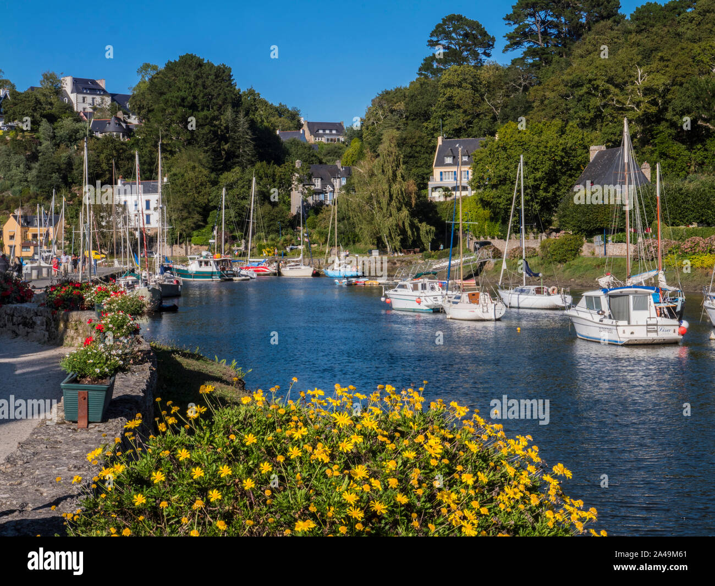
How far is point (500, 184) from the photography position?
76.1 meters

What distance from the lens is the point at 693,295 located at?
51.6 metres

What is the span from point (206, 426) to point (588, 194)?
212 ft

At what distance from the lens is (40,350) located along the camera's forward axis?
18281mm

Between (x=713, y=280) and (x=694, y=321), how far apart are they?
1366 centimetres

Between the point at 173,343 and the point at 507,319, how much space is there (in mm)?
21597

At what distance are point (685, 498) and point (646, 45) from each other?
251 feet

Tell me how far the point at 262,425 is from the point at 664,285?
39.7 meters

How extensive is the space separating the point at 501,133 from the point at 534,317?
36983mm

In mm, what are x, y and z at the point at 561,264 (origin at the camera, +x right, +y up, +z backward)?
(19262, 2696, -66062)

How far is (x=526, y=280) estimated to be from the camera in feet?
205

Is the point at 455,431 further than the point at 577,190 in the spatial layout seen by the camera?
No

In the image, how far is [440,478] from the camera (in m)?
7.44

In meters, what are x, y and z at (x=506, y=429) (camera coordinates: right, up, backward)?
(3.98, -3.64, -18.69)

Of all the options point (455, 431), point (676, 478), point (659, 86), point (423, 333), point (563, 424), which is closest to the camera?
point (455, 431)

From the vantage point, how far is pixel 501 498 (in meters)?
7.27

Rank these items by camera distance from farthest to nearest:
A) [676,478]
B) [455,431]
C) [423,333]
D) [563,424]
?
[423,333]
[563,424]
[676,478]
[455,431]

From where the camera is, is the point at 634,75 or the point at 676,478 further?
the point at 634,75

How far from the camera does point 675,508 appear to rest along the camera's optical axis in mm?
13648

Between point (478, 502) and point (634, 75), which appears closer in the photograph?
point (478, 502)

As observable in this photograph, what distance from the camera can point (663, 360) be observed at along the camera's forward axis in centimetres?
2981

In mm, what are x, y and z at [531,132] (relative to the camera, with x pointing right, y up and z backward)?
(18773, 17315, -75812)
